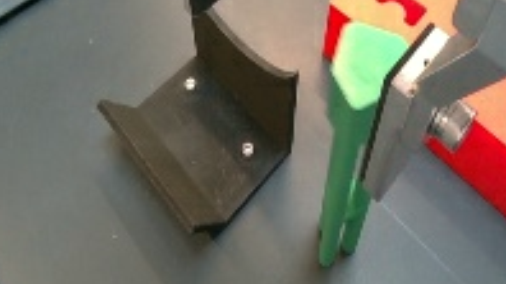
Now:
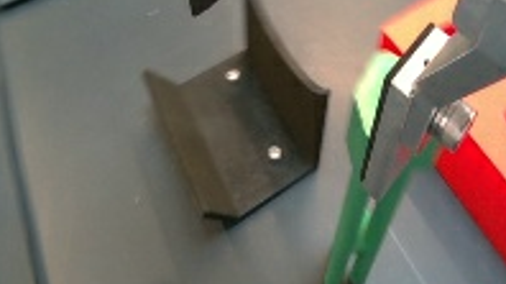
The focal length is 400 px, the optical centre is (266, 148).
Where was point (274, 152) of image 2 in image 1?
[247, 148]
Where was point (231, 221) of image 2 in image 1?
[217, 228]
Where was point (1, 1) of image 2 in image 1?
out of view
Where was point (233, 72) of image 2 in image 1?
[190, 80]
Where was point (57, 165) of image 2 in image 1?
[18, 227]
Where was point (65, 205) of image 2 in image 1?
[36, 268]
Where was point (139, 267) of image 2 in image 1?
out of view
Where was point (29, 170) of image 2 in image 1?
out of view
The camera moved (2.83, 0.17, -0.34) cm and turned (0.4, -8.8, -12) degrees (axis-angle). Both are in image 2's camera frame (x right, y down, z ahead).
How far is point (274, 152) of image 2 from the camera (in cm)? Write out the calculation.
Match in image 1: (247, 148)
Lens distortion: small
Corrected for the turn = (247, 148) rotated by (-0.4, 8.8, 12) degrees = (308, 153)
Shift in x = 308 - 274 = 34 px
Pixels from centre = 308 - 266 = 42 px
Depth = (focal length · move right - pixels from centre · move ahead) / shift = (400 · 2.83 - 42 · (-0.34)) / 34 = (1132 - (-14.28)) / 34 = 1146.28 / 34 = 33.7 cm
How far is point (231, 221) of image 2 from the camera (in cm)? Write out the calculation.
Match in image 1: (217, 228)
Lens distortion: small, but non-square pixels can throw off triangulation
Estimated depth ≈ 31.4 cm
